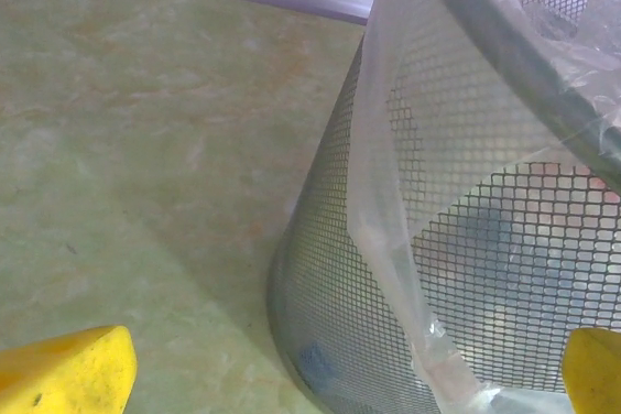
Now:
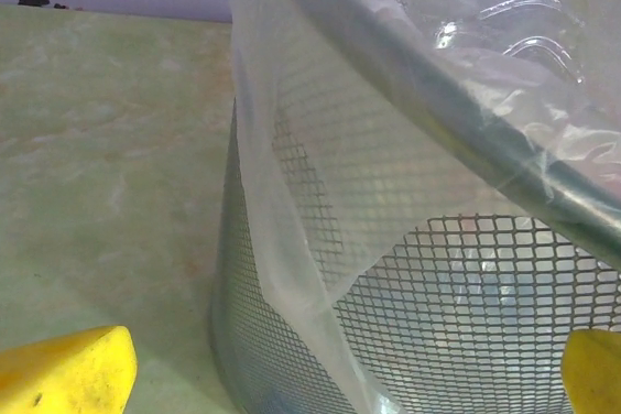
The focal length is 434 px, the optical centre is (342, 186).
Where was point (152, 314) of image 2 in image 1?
[216, 262]
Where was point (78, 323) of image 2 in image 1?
[154, 258]
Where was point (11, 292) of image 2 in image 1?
[103, 222]
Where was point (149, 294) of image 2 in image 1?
[215, 245]
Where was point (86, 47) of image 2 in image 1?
[181, 20]
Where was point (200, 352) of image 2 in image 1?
[254, 303]
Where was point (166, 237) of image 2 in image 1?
[234, 198]
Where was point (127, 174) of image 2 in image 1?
[206, 137]
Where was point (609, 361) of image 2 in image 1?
on the gripper
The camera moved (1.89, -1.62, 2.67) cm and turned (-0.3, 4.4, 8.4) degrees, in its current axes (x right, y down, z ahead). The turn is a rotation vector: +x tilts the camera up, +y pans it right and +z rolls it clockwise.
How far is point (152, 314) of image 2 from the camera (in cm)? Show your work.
Match in image 1: (216, 262)
Lens distortion: small
Corrected for the turn = (216, 262) rotated by (0.3, -4.4, -8.4) degrees = (192, 282)
Disparity in x = 192 - 152 = 40 px
Pixels from centre = 192 - 342 = -150 px
Depth = (focal length * move right - pixels from centre * move ahead) / disparity = (434 * 1.89 - (-150) * 2.67) / 40 = (820.26 - (-400.5)) / 40 = 1220.76 / 40 = 30.5 cm
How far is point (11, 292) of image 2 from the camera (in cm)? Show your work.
Match in image 1: (103, 222)
Lens distortion: small
Corrected for the turn = (103, 222) rotated by (0.3, -4.4, -8.4) degrees = (66, 260)
Disparity in x = 66 - 11 = 55 px
Pixels from centre = 66 - 342 = -276 px
Depth = (focal length * move right - pixels from centre * move ahead) / disparity = (434 * 1.89 - (-276) * 2.67) / 55 = (820.26 - (-736.92)) / 55 = 1557.18 / 55 = 28.3 cm
